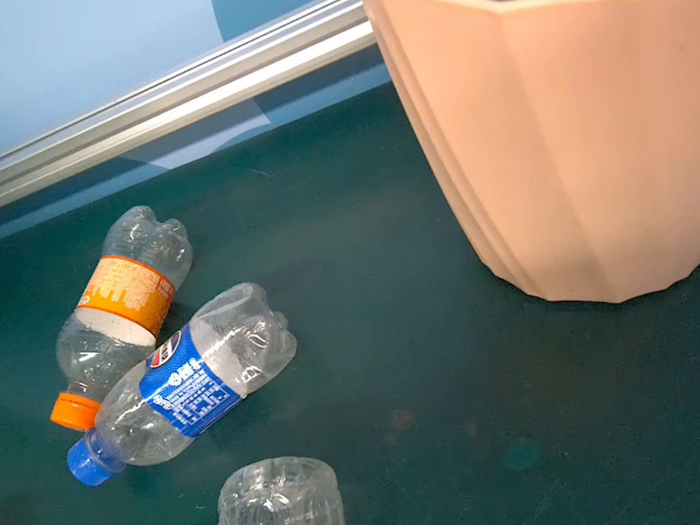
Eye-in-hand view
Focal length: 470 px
**If the peach flowerpot were knocked straight sideways toward the farther of the photo's left and right edges, which edge would it head for, left or right?**
left

**If the camera pans steadily, which direction, right or left, keeps the peach flowerpot in view the longest?**
right

